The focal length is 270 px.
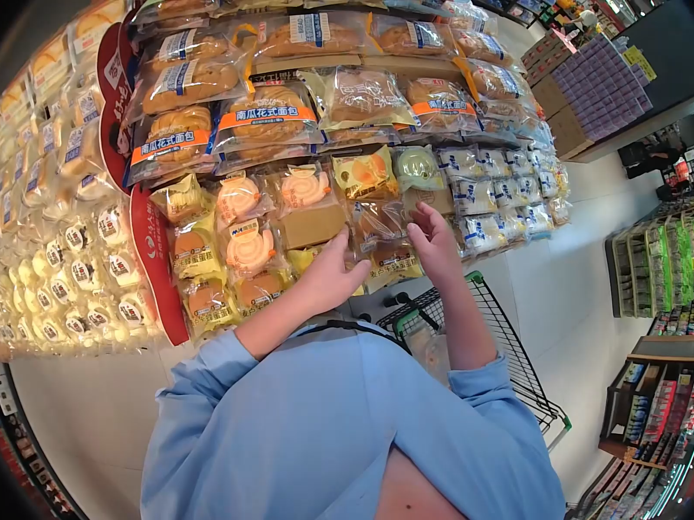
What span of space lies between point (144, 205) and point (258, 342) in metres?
0.293

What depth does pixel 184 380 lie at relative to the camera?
0.935 feet

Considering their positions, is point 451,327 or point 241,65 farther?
point 451,327

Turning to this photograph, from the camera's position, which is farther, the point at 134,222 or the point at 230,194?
the point at 230,194

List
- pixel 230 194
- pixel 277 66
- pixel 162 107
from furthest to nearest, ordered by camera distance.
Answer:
pixel 230 194
pixel 277 66
pixel 162 107

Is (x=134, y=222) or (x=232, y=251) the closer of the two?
(x=134, y=222)

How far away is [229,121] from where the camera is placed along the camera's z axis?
0.304m

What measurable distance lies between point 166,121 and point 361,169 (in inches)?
13.69

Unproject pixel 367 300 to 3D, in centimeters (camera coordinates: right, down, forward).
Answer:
(12.0, 23.5, 153.0)

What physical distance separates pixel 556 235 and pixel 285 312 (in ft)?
7.929

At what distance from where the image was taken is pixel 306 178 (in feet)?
1.456

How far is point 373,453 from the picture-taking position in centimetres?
19.0

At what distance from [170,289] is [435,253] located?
45.7 centimetres

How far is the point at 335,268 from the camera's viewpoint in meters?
0.363

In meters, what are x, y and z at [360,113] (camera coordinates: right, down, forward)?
(0.017, -0.213, 0.346)

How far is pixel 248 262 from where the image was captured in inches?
16.25

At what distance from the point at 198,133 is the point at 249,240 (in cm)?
18.9

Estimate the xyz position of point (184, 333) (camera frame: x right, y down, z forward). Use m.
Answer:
(-0.295, 0.134, 0.405)

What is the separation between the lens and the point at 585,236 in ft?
6.080

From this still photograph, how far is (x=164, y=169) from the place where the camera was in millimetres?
320

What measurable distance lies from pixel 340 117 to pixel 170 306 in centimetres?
41.1

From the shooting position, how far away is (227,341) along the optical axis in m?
0.322

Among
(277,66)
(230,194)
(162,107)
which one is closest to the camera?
(162,107)
